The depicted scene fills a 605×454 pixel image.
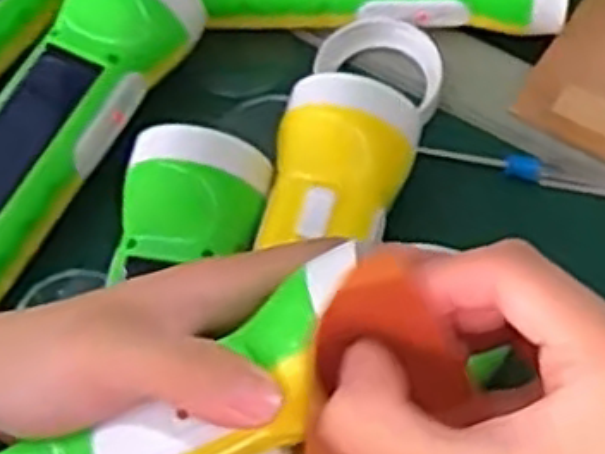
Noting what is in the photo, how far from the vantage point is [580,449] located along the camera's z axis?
0.706 ft

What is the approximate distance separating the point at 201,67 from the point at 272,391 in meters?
0.24

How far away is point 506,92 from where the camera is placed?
43.7 cm

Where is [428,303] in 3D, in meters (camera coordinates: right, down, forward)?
(0.032, 0.019, 0.247)

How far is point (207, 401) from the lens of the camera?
26.2 cm

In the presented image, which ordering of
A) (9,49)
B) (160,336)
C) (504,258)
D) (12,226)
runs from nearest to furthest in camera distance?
(504,258) < (160,336) < (12,226) < (9,49)

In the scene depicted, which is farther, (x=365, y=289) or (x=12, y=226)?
(x=12, y=226)

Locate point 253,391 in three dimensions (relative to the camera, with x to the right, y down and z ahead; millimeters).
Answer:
(-12, 43, 260)

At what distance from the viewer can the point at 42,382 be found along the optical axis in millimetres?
277

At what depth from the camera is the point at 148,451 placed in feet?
0.90

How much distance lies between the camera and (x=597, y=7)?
1.485 feet

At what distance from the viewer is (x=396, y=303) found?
248mm

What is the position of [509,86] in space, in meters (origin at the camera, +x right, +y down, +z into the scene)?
(0.092, -0.062, 0.437)

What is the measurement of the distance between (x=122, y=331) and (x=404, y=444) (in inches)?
3.43

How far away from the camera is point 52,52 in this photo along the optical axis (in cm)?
42.0

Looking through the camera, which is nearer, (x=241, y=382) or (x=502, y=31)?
(x=241, y=382)

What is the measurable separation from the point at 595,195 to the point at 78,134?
8.25 inches

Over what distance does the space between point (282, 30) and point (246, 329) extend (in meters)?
0.22

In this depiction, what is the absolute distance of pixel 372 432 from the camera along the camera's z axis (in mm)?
230

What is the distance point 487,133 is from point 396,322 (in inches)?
7.91

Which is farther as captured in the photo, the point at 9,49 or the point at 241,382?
the point at 9,49

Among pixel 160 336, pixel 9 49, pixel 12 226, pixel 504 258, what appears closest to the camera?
pixel 504 258

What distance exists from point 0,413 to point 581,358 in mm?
164
